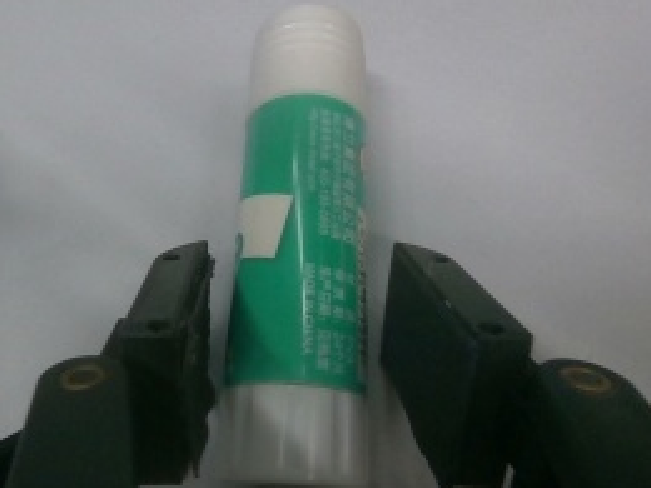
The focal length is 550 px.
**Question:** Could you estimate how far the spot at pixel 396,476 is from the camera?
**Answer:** 4.0 inches

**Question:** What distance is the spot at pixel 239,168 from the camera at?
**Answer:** 5.1 inches

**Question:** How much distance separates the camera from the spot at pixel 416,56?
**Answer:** 5.8 inches

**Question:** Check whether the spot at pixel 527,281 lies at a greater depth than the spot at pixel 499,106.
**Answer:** no

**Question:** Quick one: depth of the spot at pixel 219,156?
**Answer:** 5.2 inches

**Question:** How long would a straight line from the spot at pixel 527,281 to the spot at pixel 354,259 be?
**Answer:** 1.8 inches

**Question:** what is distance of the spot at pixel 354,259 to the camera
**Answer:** 3.7 inches

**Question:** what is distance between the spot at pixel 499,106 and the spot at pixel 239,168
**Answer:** 2.6 inches

